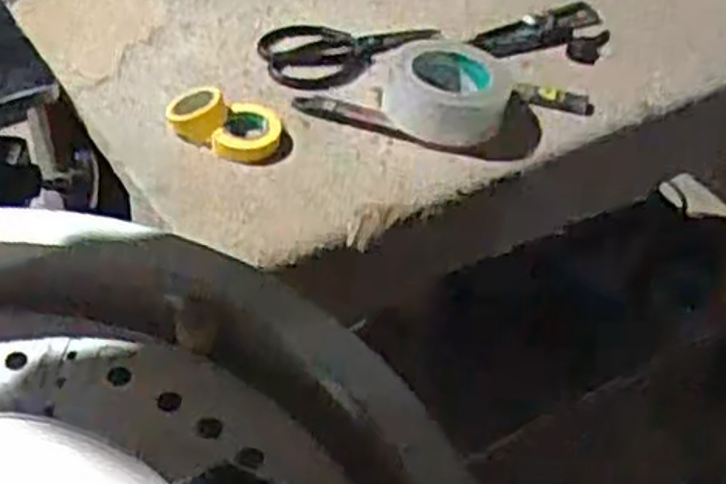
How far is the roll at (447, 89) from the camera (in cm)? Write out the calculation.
Edge pixels: (381, 89), (514, 89)
Actual size ≈ 13.0 cm
Size in the image = 514 − 381 = 133 px
Focal length ≈ 970 px
Distance from the camera = focal length × actual size / size in the image = 970 × 13.0 / 133 = 94.8 cm
